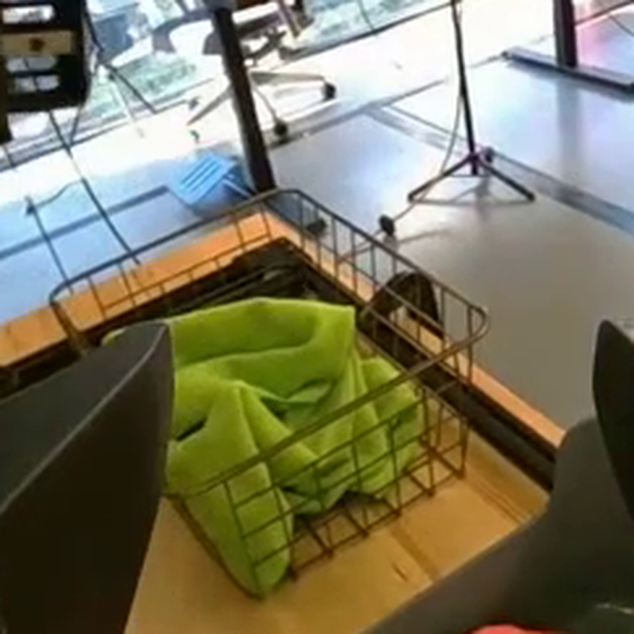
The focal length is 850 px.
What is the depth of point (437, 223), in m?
2.664
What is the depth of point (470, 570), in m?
0.415
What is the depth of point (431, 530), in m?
0.533
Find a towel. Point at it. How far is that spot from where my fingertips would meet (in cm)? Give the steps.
Where the fingertips would meet: pixel (401, 356), depth ≈ 10.9 cm
Towel: pixel (275, 369), depth ≈ 55.8 cm
Ahead = object depth - fingertip depth = 55.8 - 10.9 = 44.9 cm
Right of the fingertips ≈ -3.9 cm
Down from the fingertips ≈ 8.5 cm
Straight-line distance = sqrt(ahead^2 + right^2 + down^2) = sqrt(44.9^2 + (-3.9)^2 + 8.5^2) = 45.9 cm
